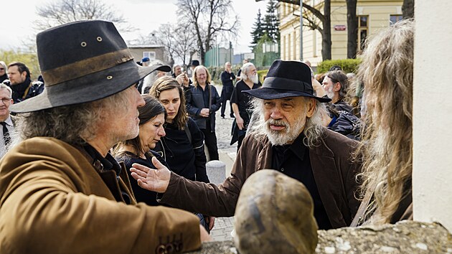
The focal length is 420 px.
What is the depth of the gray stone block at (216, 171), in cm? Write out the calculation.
Endpoints: (216, 160), (216, 184)
Physical size ≈ 32.0 cm
Size in pixels = 184 - 160 = 24 px
Distance = focal length · physical size / size in pixels = 420 · 32.0 / 24 = 560.0 cm
